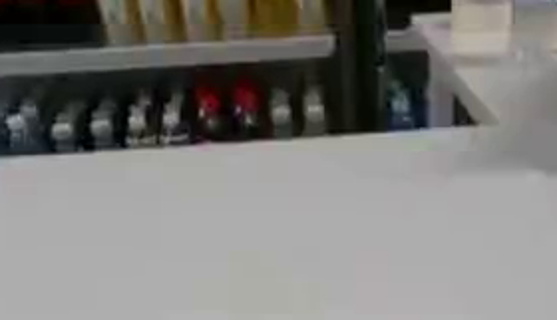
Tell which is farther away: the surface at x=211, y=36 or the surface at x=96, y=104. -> the surface at x=96, y=104
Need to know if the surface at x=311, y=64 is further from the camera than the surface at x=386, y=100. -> yep
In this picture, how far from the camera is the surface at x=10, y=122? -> roughly 1.4 meters
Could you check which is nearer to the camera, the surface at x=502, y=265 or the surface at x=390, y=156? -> the surface at x=502, y=265
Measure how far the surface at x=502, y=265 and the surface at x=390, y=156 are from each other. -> roughly 0.2 meters
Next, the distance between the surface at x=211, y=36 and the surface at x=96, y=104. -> roughly 0.4 meters
